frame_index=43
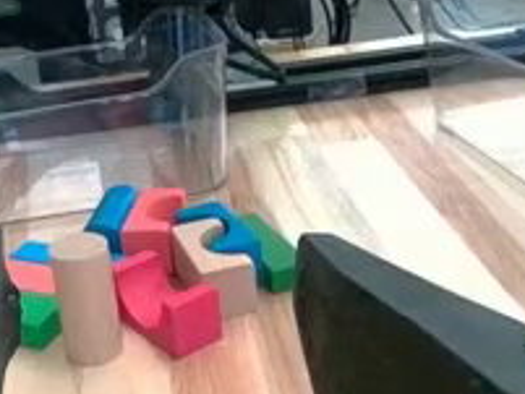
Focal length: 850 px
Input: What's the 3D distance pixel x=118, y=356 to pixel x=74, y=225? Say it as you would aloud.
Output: One hundred fifty millimetres
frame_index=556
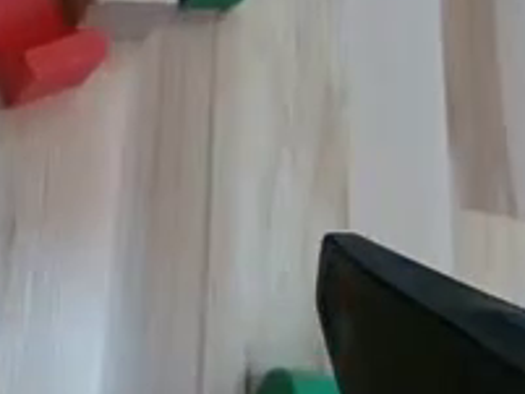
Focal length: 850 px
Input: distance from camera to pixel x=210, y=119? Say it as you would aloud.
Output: Three hundred five millimetres
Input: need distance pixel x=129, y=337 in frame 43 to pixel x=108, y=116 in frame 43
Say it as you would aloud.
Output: One hundred seventy-five millimetres
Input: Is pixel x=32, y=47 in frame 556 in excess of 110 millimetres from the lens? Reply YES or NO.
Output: YES
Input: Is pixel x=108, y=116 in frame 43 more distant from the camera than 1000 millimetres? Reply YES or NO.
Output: NO
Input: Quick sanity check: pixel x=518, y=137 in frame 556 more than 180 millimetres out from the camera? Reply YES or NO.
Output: YES
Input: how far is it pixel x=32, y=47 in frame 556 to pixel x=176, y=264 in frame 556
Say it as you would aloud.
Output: Eighty-six millimetres
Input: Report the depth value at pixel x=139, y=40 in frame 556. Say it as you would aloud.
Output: Two hundred ninety-nine millimetres
